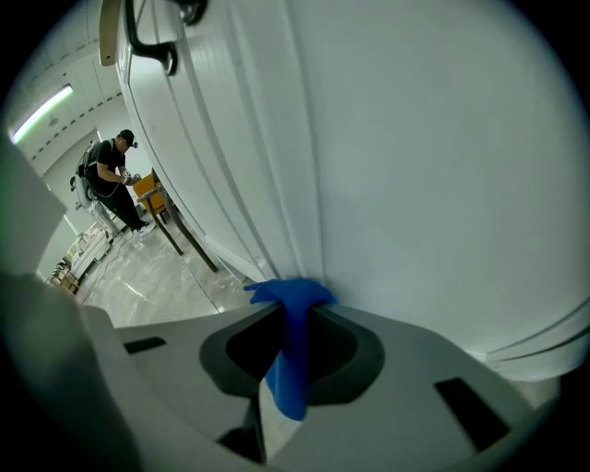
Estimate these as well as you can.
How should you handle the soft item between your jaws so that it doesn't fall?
Keep a steady, firm grip.
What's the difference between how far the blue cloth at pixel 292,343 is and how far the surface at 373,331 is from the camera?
1.5 inches
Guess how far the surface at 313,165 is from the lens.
1.8 inches
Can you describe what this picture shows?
A gripper holds a piece of blue material against a white panelled surface, while a person in dark clothes and a cap stands in the background of a bright room.
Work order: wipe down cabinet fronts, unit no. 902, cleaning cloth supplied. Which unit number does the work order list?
Unit no. 902
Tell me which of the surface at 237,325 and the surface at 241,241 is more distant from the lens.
The surface at 241,241
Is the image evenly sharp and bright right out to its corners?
No, the corners are black and the edges look dark and blurry.
